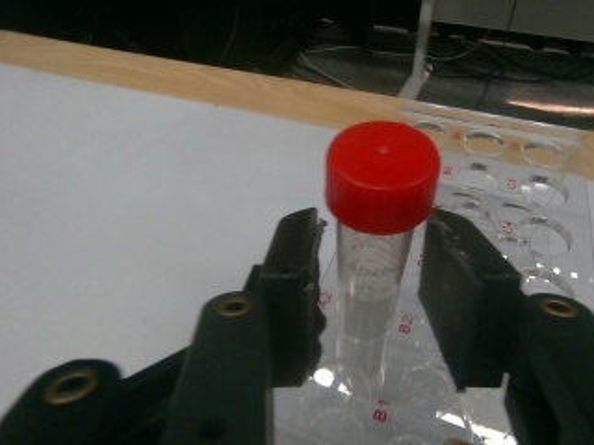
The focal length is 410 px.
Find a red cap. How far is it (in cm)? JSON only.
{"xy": [383, 154], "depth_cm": 6.0}
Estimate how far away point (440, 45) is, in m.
1.85
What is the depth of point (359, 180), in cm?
6.7
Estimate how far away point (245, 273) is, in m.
0.21
